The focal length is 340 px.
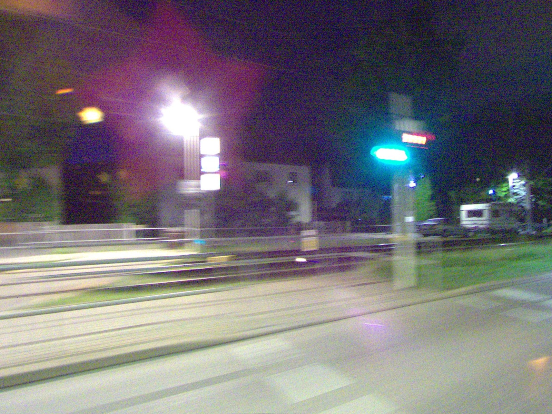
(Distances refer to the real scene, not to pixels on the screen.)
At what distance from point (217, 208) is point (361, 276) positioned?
18.8 m

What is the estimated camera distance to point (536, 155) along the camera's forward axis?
1384 inches

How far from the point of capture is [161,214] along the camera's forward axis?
1081 inches

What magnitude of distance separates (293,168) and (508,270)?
27.6m

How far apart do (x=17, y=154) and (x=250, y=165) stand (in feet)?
60.3

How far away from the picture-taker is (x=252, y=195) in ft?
76.3

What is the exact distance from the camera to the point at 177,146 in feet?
91.8

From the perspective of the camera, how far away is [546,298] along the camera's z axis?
588cm

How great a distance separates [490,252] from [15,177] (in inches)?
799

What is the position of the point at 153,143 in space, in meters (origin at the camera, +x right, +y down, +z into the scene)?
(-10.62, -5.30, 29.09)

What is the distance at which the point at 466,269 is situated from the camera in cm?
809

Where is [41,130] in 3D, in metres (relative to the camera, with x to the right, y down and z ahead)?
(-11.39, -3.58, 16.18)

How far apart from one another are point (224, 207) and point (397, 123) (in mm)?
19093

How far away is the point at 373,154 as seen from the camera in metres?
21.6

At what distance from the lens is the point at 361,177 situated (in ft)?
147

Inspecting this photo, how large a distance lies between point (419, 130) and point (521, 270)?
14.5 ft

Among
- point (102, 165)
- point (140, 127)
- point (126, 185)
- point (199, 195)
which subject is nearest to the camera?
point (140, 127)

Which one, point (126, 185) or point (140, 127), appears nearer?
point (140, 127)

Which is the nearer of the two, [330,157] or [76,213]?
[76,213]

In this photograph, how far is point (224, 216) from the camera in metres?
29.2

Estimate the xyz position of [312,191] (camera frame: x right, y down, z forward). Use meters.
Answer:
(4.79, -1.97, 45.05)

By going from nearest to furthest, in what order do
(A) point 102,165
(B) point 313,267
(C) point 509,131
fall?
(B) point 313,267, (C) point 509,131, (A) point 102,165
